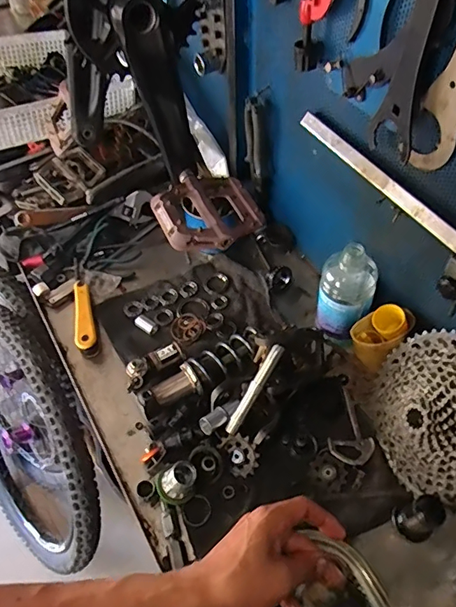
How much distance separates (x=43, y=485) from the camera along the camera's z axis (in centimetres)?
134.9

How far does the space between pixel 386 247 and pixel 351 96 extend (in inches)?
7.75

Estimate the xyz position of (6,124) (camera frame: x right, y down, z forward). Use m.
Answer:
(-0.386, -0.313, 0.829)

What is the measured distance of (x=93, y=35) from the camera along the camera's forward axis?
1.402ft

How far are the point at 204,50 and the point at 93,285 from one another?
424 millimetres

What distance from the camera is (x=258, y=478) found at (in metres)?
0.585

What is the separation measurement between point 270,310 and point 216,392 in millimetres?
182

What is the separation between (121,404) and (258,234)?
371mm

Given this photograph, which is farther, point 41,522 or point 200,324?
point 41,522

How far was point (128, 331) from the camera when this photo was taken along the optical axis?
28.82 inches

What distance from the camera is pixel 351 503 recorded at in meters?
0.570

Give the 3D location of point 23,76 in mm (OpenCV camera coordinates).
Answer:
(-419, -466, 975)

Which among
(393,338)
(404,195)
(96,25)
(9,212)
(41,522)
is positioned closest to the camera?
(96,25)

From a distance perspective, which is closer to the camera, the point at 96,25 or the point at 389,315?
the point at 96,25

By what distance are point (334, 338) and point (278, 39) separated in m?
0.418

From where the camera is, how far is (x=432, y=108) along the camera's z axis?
0.466m

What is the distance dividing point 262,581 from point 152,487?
21.5 cm

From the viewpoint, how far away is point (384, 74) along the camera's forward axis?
1.574 feet

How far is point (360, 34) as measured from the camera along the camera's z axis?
48.7 cm

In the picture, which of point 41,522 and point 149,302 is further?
point 41,522

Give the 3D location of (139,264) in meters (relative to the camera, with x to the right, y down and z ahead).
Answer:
(-0.154, -0.069, 0.832)

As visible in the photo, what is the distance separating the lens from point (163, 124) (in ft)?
1.634

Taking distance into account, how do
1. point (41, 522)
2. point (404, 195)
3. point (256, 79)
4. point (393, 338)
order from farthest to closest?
point (41, 522) → point (256, 79) → point (393, 338) → point (404, 195)
